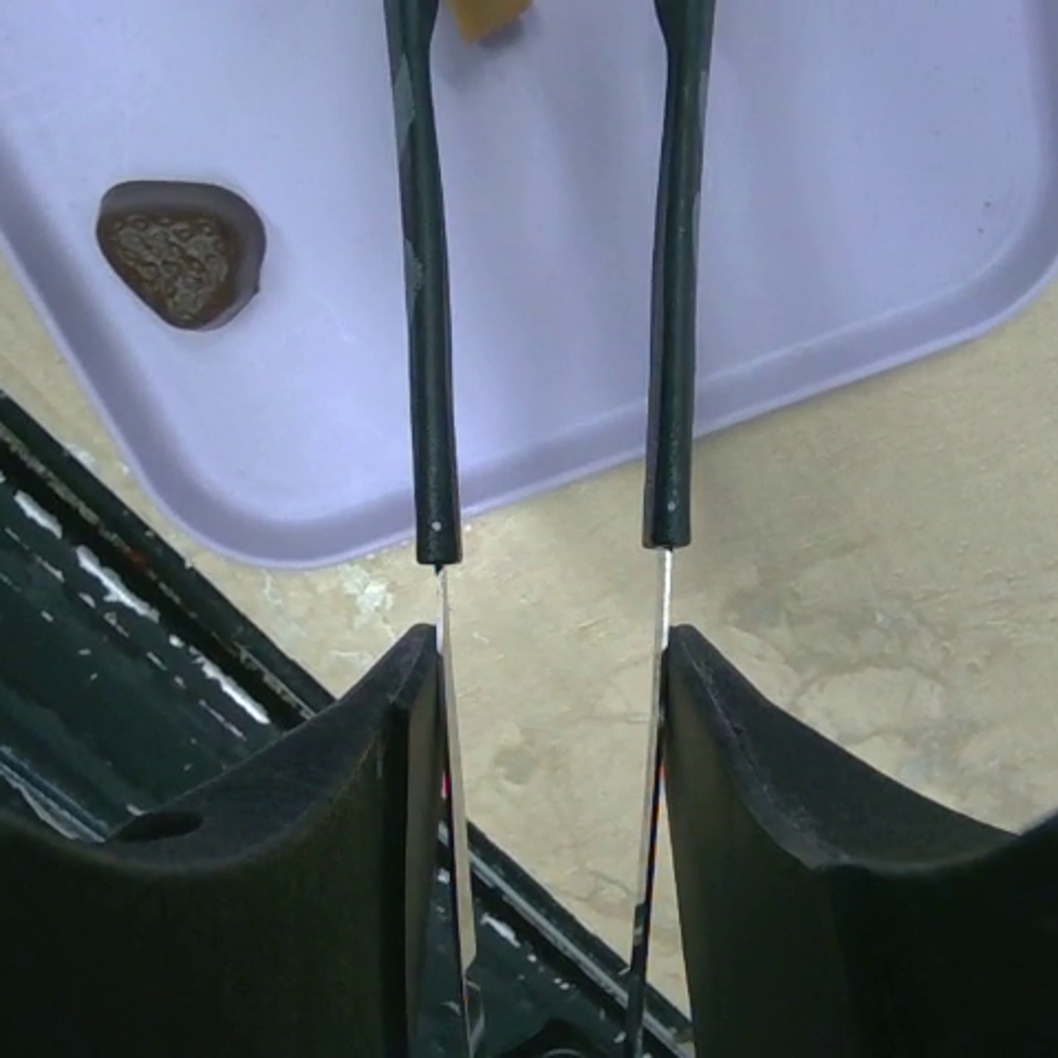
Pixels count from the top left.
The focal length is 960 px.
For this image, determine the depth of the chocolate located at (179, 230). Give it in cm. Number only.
18.7
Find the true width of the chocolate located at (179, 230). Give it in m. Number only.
0.030
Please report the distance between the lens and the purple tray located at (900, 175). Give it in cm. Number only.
20.8
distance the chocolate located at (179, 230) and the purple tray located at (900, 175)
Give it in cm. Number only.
15.2
